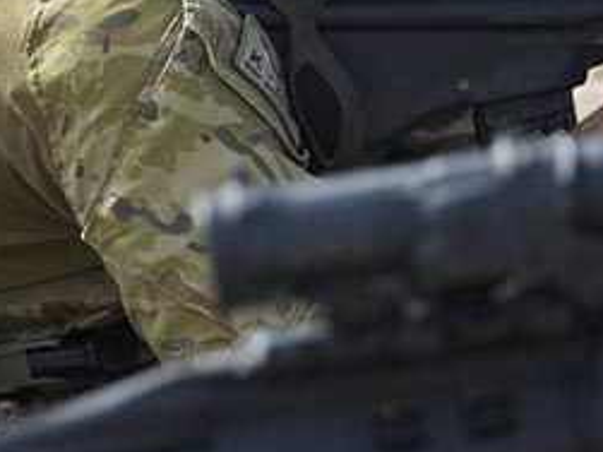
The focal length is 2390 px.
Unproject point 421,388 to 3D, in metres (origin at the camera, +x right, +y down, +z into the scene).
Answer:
(0.13, 0.18, 2.69)

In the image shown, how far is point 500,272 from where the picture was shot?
263 cm

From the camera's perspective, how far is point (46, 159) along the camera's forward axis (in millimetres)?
4522

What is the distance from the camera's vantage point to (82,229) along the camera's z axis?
4412mm

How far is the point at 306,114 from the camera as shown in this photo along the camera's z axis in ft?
15.6

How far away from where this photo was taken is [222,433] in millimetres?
2719

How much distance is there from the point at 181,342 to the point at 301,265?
66.7 inches

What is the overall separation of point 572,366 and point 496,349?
9 centimetres

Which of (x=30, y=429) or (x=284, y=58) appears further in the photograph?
(x=284, y=58)

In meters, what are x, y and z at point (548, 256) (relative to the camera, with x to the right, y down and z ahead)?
(0.27, 0.03, 2.65)

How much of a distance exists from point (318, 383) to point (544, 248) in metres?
0.30

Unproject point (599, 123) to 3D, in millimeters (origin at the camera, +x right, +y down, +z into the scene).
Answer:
(601, -206, 4802)

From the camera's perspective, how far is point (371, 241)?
2.60 m

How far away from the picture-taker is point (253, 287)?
2.60 metres

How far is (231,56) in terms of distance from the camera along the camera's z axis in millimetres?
4380

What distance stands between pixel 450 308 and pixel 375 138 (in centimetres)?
216

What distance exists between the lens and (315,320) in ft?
13.8

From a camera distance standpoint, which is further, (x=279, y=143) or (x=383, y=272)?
(x=279, y=143)

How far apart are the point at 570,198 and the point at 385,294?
9.1 inches

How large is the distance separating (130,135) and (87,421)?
5.11ft

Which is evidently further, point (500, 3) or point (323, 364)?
point (500, 3)
